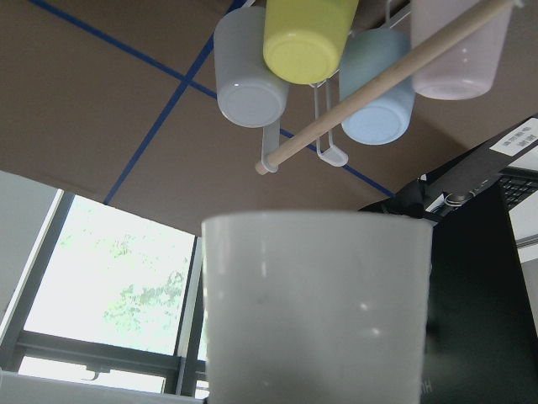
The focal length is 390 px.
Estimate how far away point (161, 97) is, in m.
0.533
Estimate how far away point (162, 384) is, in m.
2.069
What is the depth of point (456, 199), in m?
0.790
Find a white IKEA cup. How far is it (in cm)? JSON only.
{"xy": [316, 295], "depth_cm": 9.2}
